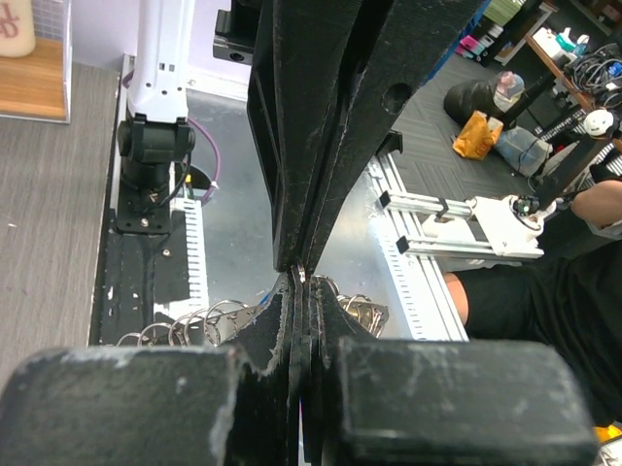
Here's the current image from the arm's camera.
<question>Can you tell how far the spot at 351,118 is from the camera?
(A) 68 mm
(B) 115 mm
(C) 41 mm
(D) 24 mm</question>
<answer>(B) 115 mm</answer>
<question>Guess how far the spot at 431,122 is from the lens.
(A) 1986 mm
(B) 3085 mm</question>
<answer>(B) 3085 mm</answer>
<question>Estimate the camera's range to the spot at 4,152.
(A) 510 mm
(B) 303 mm</question>
<answer>(A) 510 mm</answer>
<question>From where the camera sits, does the spot at 29,298 lie nearer than the spot at 127,163?
(A) No
(B) Yes</question>
<answer>(B) Yes</answer>
